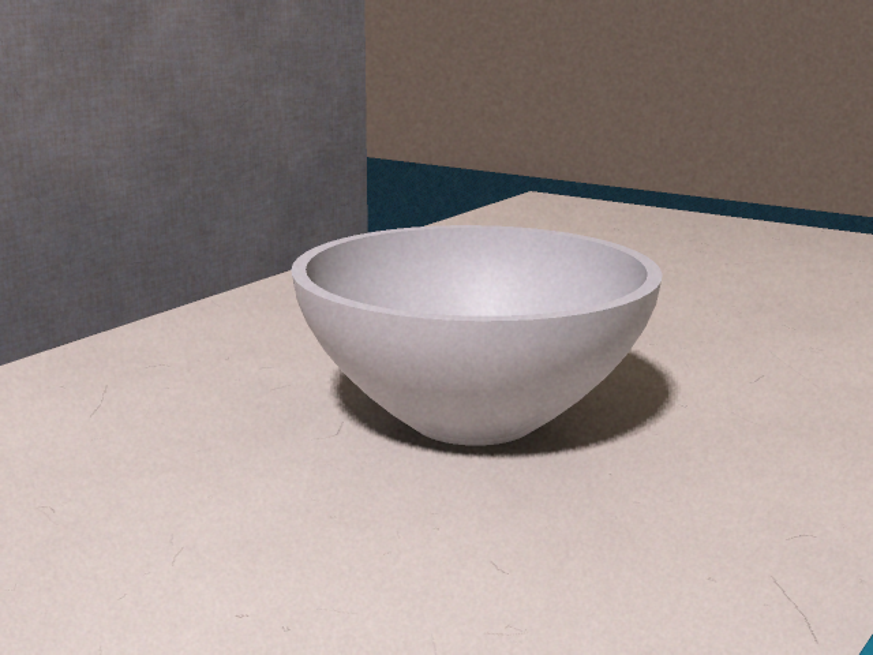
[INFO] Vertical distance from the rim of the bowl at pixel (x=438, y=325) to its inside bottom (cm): 4.5 cm
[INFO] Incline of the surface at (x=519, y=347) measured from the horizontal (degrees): 74 degrees
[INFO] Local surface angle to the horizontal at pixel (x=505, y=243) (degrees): 81 degrees
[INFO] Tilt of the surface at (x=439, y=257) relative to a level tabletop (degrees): 72 degrees
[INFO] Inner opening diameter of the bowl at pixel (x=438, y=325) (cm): 10.3 cm
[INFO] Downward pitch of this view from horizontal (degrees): 18 degrees
